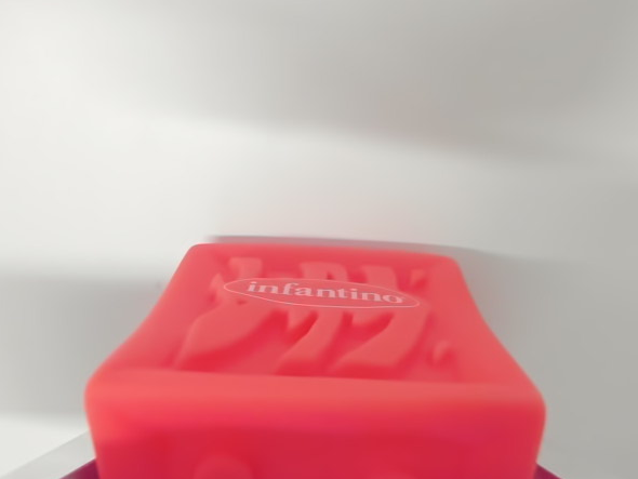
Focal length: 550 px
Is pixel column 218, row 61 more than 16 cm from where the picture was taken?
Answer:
no
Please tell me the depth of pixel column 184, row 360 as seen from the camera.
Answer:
7.4 cm
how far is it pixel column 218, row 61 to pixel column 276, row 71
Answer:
1.1 cm
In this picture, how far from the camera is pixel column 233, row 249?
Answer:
10.6 cm
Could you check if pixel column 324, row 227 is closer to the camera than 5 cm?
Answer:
no
